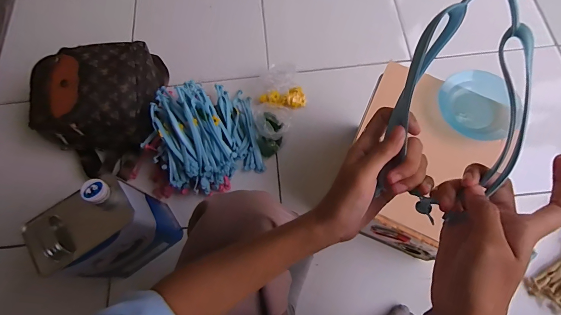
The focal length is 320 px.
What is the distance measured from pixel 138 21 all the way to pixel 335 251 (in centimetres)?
85.8

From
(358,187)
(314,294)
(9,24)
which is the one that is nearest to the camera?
(358,187)

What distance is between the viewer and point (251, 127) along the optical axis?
0.80 meters

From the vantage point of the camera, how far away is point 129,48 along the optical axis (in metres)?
0.74

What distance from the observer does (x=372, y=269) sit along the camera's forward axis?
0.68 meters

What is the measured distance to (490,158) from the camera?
52.3 cm

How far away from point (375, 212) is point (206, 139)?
0.48 meters

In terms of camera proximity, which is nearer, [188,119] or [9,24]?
[188,119]

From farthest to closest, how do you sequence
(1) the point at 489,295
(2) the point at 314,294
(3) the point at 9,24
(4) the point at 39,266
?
(3) the point at 9,24 → (2) the point at 314,294 → (4) the point at 39,266 → (1) the point at 489,295

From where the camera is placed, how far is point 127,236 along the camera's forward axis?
53.8 cm

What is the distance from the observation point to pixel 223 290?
0.30 metres

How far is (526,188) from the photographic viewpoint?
75.0 centimetres

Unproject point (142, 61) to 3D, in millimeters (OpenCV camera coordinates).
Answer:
(-327, -227, 753)

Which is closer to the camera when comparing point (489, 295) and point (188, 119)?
point (489, 295)

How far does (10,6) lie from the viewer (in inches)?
36.81

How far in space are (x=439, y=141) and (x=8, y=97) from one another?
3.569 feet

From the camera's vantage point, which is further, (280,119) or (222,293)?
(280,119)

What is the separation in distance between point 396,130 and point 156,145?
61.6cm

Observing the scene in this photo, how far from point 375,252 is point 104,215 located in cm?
53.2

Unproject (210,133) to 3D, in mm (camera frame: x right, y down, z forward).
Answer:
(-153, -52, 704)

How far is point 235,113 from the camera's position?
80.6 centimetres

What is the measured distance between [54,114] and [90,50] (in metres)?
0.17

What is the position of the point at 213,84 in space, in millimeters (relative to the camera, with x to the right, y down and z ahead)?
(-173, -188, 826)
